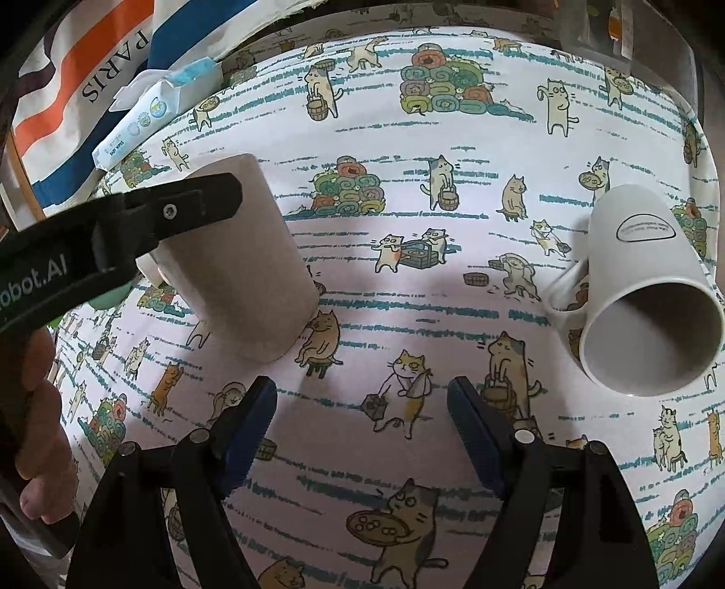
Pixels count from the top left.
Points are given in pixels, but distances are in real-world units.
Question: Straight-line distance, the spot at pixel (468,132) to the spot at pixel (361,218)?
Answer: 0.120 m

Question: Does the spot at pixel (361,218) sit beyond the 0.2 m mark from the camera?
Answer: Yes

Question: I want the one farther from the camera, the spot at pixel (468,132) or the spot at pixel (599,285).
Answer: The spot at pixel (468,132)

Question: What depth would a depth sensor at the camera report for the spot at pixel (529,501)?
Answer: 0.046 m

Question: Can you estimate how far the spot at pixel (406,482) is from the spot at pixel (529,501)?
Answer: 0.065 m

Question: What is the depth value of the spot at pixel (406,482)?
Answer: 0.100 m

